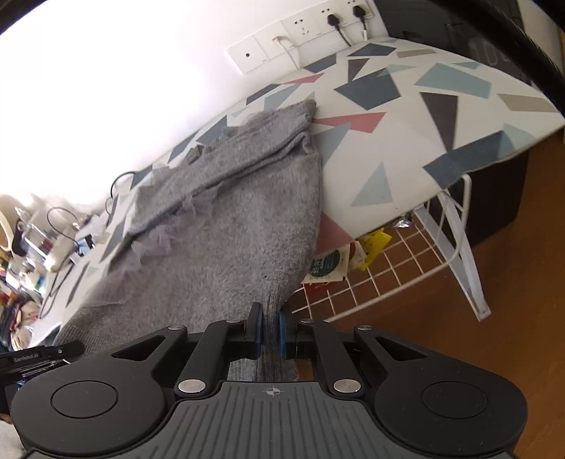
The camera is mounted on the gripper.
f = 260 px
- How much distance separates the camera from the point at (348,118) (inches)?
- 13.7 in.
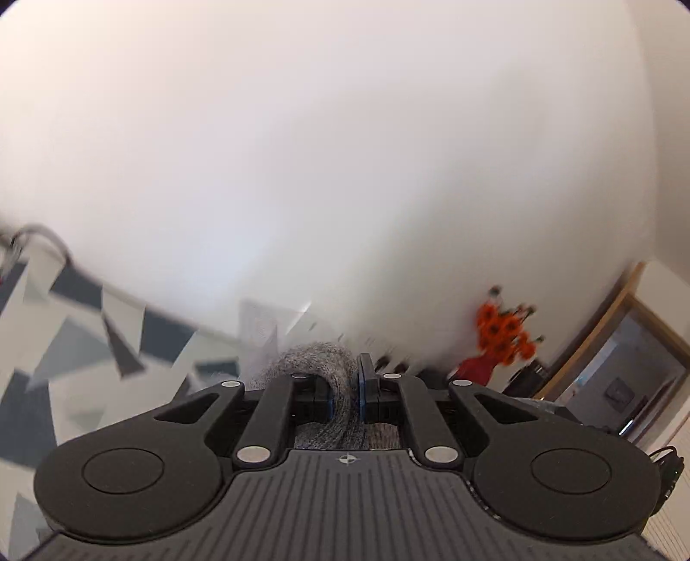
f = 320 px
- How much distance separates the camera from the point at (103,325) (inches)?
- 14.0 in.
